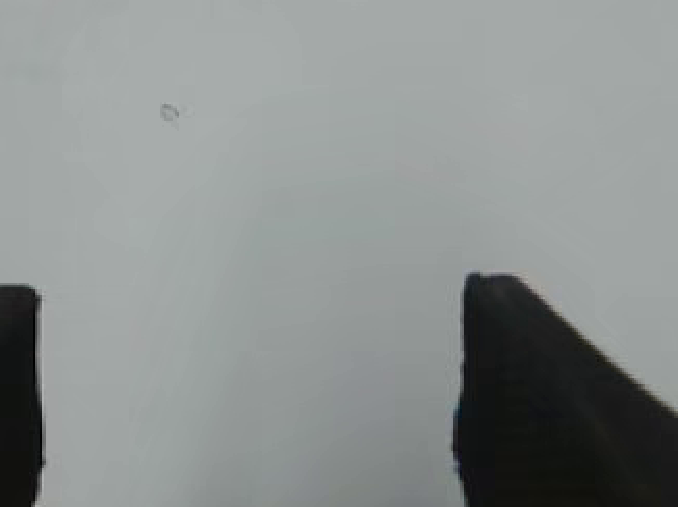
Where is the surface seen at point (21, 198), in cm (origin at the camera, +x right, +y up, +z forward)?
(-12.2, 2.1, 38.6)

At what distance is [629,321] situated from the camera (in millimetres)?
391

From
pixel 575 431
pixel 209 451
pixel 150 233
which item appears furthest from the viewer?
pixel 150 233

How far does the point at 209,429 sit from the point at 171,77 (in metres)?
0.155

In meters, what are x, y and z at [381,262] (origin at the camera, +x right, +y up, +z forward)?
(0.016, -0.003, 0.391)

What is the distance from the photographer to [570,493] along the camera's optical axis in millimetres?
90

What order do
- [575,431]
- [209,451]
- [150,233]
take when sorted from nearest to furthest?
1. [575,431]
2. [209,451]
3. [150,233]

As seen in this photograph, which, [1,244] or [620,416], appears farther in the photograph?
[1,244]

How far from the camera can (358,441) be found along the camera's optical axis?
35.5 centimetres

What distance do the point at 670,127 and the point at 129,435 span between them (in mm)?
257

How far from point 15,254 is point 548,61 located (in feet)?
0.795

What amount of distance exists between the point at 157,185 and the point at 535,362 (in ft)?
1.024

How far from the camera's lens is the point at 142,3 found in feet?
1.454

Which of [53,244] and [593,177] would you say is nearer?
[53,244]

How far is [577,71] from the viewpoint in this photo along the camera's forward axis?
1.480 feet

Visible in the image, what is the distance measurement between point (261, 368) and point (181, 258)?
0.052m

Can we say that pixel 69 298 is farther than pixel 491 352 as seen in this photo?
Yes

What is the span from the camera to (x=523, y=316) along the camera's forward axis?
10.9cm

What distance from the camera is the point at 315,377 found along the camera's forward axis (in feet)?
1.196

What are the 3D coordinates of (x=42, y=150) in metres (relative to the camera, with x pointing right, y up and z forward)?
(-0.118, 0.041, 0.398)

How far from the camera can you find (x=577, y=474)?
0.087 m

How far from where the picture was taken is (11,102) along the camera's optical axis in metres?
0.407

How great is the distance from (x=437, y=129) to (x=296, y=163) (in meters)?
0.063
